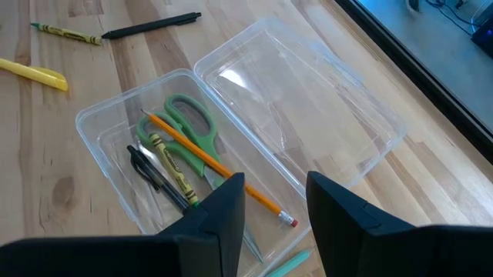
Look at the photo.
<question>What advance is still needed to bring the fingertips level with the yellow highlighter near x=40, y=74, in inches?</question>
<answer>Approx. 7.4in</answer>
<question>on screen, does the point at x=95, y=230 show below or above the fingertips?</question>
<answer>Below</answer>
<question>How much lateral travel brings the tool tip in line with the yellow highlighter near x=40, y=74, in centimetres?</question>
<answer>24.5cm left</answer>
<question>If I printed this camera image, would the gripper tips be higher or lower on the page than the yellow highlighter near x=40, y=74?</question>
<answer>Lower</answer>
